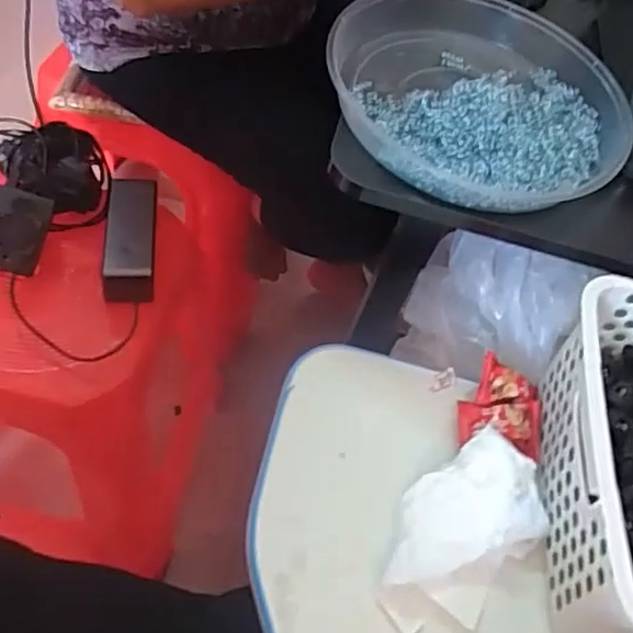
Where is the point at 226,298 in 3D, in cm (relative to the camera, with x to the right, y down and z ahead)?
(-14.2, -3.8, 105.7)

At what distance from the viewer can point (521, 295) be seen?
1.662 ft

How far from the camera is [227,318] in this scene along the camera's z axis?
1.077 meters

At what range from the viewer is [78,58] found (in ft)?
2.526

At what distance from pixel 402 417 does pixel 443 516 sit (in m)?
0.076

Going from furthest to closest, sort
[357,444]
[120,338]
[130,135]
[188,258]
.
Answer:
1. [130,135]
2. [188,258]
3. [120,338]
4. [357,444]

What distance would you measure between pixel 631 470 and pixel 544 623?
0.104 meters

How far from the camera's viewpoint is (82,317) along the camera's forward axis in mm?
674

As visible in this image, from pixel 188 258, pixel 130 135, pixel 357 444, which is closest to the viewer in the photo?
pixel 357 444

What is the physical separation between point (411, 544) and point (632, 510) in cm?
12.6

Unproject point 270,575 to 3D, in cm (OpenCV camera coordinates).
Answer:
(-2.6, 14.3, 41.0)

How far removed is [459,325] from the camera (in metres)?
0.535

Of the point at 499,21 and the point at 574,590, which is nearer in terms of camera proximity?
the point at 574,590

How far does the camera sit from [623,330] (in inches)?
17.90

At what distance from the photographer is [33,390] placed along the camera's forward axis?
2.118ft

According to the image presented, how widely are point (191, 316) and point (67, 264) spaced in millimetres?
348

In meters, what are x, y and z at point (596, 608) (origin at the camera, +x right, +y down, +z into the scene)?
(0.167, 0.167, 0.421)

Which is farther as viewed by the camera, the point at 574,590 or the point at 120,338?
the point at 120,338

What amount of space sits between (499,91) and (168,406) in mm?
777

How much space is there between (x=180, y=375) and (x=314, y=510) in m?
0.675

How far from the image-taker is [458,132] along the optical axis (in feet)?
1.461

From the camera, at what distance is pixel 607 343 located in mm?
468

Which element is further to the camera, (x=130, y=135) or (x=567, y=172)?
(x=130, y=135)
